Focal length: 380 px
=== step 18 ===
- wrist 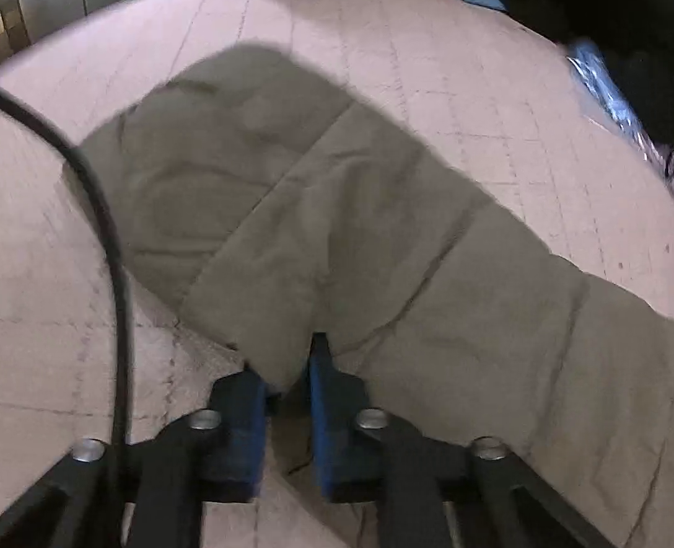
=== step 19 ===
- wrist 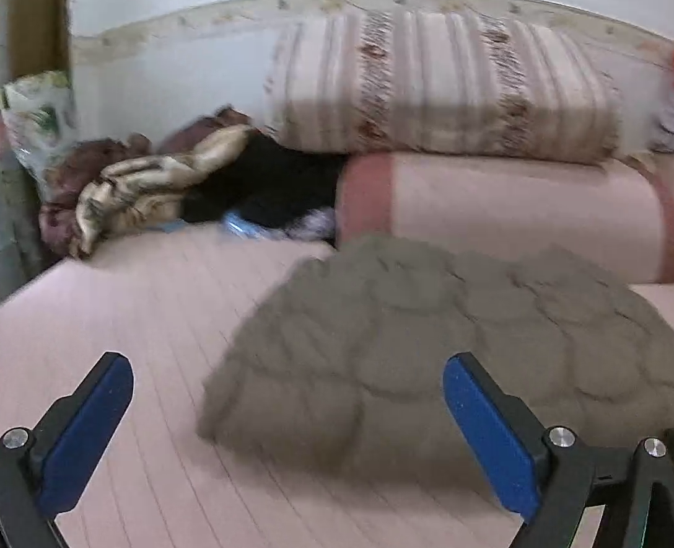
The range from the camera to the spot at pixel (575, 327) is 33 cm.
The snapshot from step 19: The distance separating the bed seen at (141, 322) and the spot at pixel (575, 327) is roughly 54 cm.
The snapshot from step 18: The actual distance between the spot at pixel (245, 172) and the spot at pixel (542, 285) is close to 14 cm.
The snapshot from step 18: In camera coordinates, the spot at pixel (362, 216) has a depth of 15 cm.
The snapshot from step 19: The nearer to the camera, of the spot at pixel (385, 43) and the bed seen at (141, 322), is the bed seen at (141, 322).
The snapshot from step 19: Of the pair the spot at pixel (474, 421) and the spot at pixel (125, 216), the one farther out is the spot at pixel (125, 216).
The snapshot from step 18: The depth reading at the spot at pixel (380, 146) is 17 cm.
